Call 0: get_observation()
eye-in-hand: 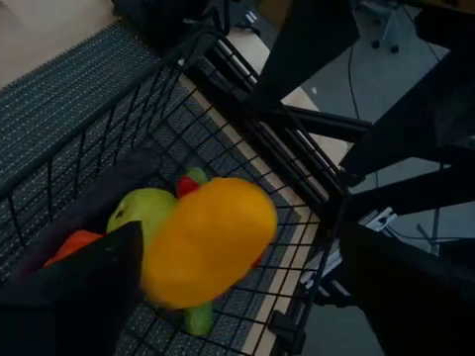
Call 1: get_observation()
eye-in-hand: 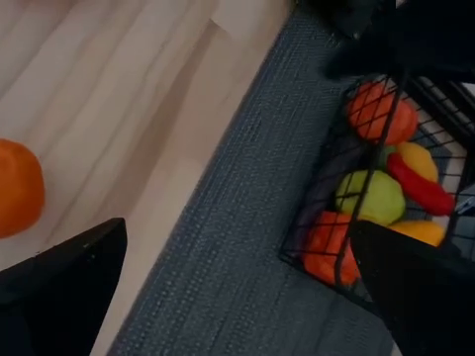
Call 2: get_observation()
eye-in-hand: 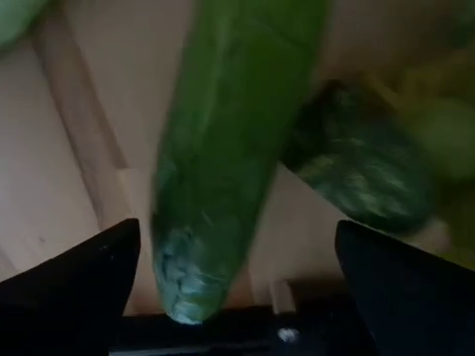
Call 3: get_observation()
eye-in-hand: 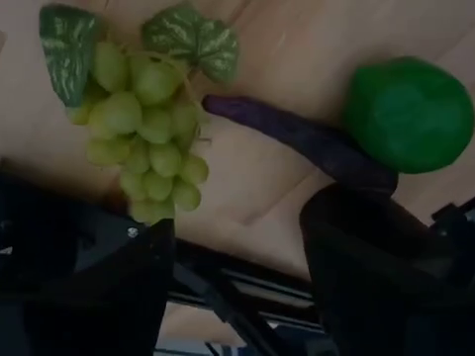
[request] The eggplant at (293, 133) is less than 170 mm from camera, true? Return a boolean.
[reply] False
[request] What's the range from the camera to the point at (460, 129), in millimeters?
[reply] 202 mm.
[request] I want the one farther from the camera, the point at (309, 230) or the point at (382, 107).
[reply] The point at (382, 107).
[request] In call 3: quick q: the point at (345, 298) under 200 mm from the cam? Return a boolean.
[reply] True
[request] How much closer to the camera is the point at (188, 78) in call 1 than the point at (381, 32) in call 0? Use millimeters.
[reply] 2844 mm.
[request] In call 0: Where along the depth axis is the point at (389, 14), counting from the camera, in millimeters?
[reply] 3255 mm.
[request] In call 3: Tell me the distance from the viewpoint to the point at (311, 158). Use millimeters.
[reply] 250 mm.
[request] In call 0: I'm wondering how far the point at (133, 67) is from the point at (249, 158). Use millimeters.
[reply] 189 mm.
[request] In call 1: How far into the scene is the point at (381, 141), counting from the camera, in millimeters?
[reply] 293 mm.
